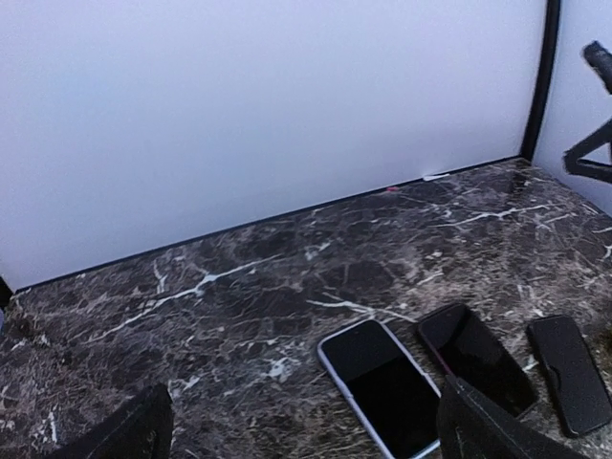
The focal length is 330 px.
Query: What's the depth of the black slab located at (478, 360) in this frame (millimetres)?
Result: 283 mm
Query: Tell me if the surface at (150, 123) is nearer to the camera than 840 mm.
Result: yes
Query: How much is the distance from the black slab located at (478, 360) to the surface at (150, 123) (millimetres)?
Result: 479 mm
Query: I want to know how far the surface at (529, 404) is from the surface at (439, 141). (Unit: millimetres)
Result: 495 mm
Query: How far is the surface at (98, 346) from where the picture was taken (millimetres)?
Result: 329 mm
